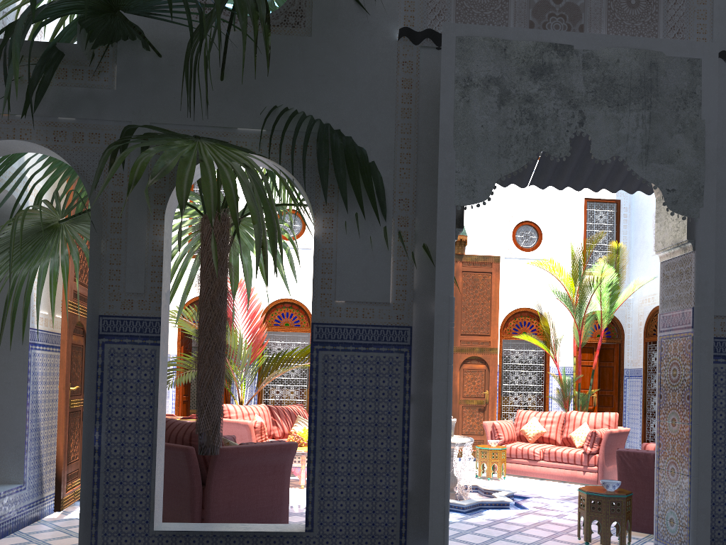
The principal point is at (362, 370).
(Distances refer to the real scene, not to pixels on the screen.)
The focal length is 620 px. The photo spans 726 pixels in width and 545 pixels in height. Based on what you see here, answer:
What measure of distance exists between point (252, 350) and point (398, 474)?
12.9ft

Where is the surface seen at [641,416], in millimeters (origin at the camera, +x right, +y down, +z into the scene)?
(3359, 557, 7497)

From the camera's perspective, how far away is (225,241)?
3.23 meters

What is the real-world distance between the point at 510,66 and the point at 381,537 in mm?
2174

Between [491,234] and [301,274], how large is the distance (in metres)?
2.40

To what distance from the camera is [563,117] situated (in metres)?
2.70

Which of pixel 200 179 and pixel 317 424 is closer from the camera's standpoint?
pixel 317 424

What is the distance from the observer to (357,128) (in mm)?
2914

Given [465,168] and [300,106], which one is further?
[300,106]

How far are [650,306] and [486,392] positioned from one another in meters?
2.17

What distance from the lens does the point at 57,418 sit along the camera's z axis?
12.9 feet

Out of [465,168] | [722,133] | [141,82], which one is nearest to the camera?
[465,168]

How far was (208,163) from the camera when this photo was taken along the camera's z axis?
246 cm

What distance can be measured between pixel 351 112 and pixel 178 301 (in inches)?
195

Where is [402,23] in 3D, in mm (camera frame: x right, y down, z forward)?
(187, -1644, 2946)

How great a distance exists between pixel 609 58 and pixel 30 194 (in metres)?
3.20

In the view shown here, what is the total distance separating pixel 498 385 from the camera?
7667 millimetres

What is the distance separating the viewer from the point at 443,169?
2.66 meters

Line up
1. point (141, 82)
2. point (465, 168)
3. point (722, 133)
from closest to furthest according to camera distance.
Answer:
1. point (465, 168)
2. point (141, 82)
3. point (722, 133)

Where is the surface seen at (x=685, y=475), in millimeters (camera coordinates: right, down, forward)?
(1440, 466, 2776)

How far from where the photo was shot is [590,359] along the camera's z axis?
7.80 metres

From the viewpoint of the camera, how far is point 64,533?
3.62 metres

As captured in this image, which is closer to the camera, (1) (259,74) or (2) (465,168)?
(2) (465,168)
